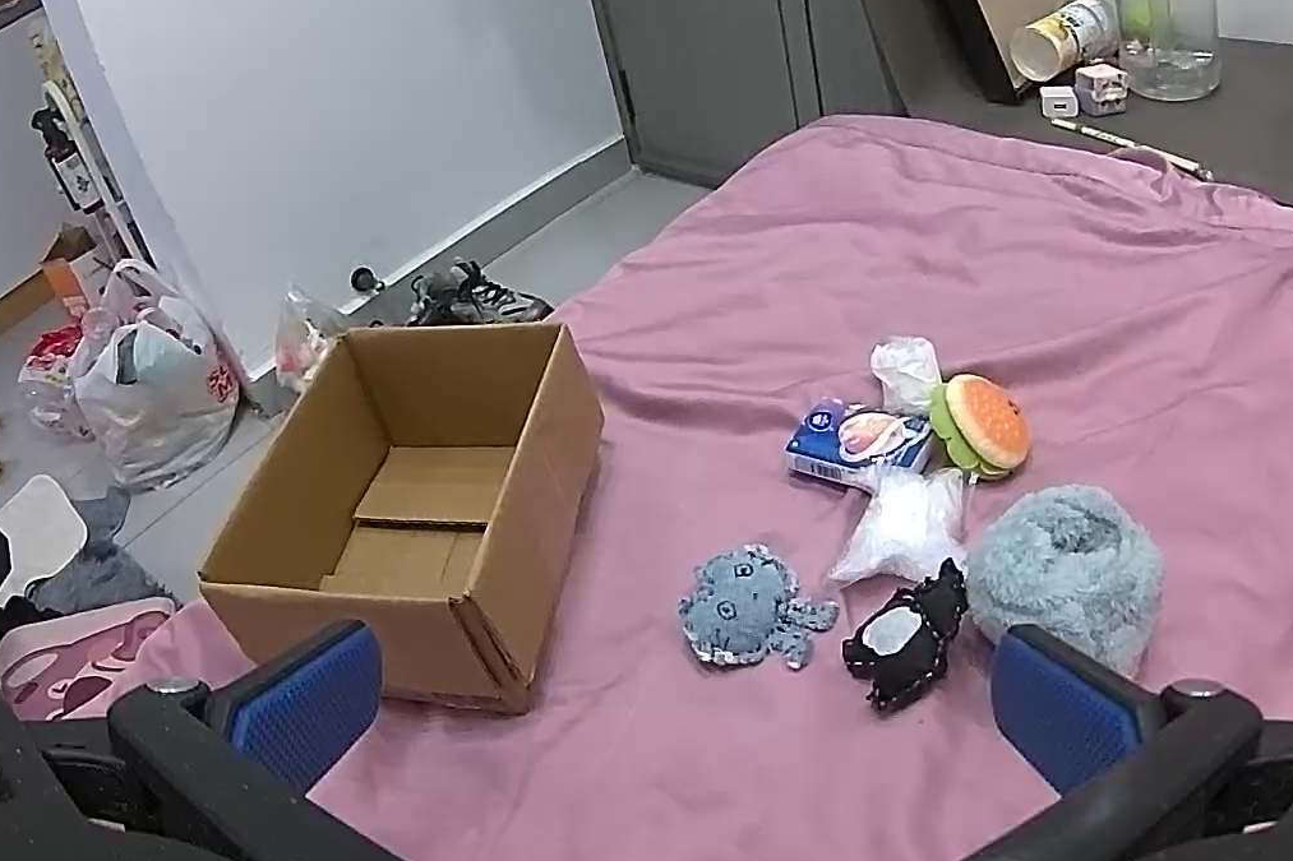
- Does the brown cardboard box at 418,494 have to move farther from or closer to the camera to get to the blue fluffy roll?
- Closer
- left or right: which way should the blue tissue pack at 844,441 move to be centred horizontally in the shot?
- Left
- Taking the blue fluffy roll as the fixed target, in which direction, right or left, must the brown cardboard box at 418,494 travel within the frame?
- Right
